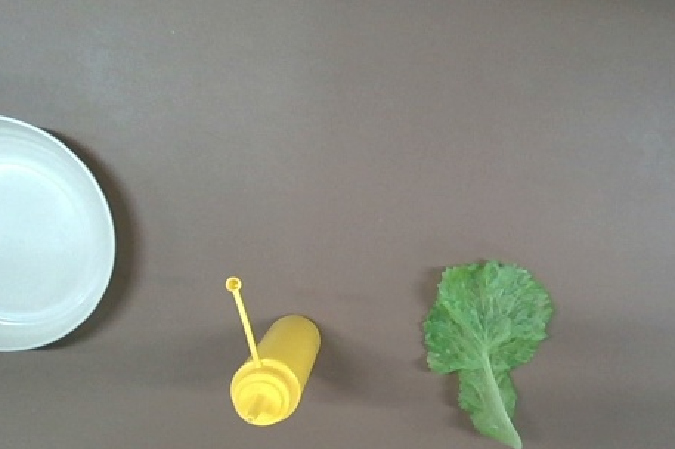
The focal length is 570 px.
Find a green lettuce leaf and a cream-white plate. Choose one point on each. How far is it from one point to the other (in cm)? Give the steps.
Green lettuce leaf: at (489, 316), depth ≈ 51.5 cm
Cream-white plate: at (27, 245), depth ≈ 49.6 cm
Gap in the image plane ≈ 41.1 cm
Depth gap = 51.5 − 49.6 = 1.9 cm
Distance = √(gap in the image plane² + depth gap²) = √(41.1² + 1.9²) = 41.1 cm
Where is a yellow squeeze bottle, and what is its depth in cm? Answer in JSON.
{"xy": [269, 383], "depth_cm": 37.9}
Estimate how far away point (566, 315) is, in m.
0.538
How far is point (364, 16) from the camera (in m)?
0.483
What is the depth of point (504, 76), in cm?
49.7
